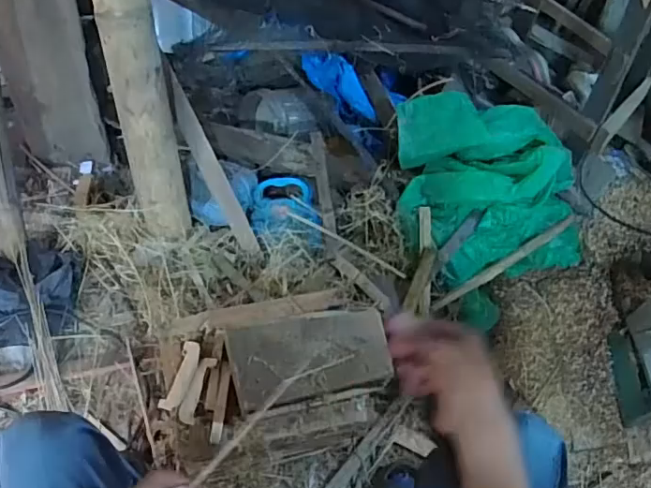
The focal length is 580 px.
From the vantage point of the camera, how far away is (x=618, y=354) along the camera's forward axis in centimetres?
94.2

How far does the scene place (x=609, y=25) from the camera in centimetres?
132.0

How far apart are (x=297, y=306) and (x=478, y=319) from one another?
0.34 metres

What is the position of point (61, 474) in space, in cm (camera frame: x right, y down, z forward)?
(-20.7, 18.4, 40.0)

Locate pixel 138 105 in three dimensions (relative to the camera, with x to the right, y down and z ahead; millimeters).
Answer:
(-272, -213, 822)

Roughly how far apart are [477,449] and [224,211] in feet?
2.24

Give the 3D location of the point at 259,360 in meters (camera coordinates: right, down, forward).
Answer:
(-0.079, 0.141, 0.694)

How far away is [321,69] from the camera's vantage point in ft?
3.46

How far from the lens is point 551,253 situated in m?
0.97

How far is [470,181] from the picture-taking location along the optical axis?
927 millimetres

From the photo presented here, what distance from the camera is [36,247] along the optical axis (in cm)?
94.3

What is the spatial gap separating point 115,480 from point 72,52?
0.77 metres

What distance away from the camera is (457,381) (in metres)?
0.44

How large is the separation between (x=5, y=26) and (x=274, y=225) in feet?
1.94

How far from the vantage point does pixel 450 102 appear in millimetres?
927

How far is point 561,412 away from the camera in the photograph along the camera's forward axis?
91.5 cm
